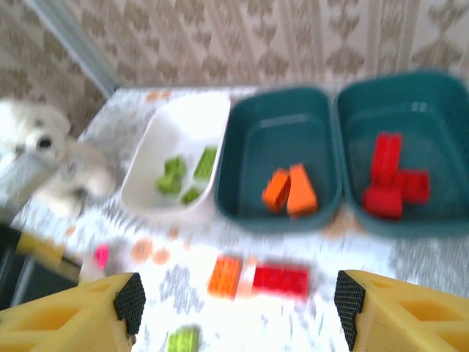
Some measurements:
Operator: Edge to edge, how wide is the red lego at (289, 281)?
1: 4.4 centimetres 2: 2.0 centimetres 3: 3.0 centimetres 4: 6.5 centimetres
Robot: 3: 3.0 centimetres
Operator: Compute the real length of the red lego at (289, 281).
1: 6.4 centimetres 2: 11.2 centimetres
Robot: 1: 6.4 centimetres
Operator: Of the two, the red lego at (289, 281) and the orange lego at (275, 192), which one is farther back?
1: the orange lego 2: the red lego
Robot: 1: the orange lego
